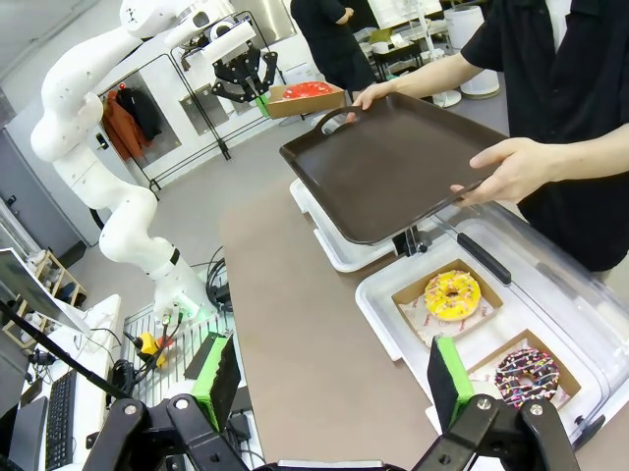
Is pixel (x=595, y=309) further back in the scene than pixel (x=452, y=131)? (Y/N)
Answer: N
Looking at this photo, what's the depth of pixel (x=24, y=195)?
Answer: approx. 309.1 cm
Is pixel (x=572, y=426) out past 10 cm from the camera? (Y/N)
Answer: Y
In this image, which is closer: pixel (x=146, y=264) or pixel (x=201, y=170)?
Answer: pixel (x=146, y=264)
Pixel (x=452, y=131) and pixel (x=146, y=264): distance?
Answer: approx. 81.8 cm
Camera distance of pixel (x=24, y=175)?
Answer: approx. 301.2 cm
how far is pixel (x=24, y=195) from pixel (x=201, y=170) in real life
Answer: approx. 221.5 cm
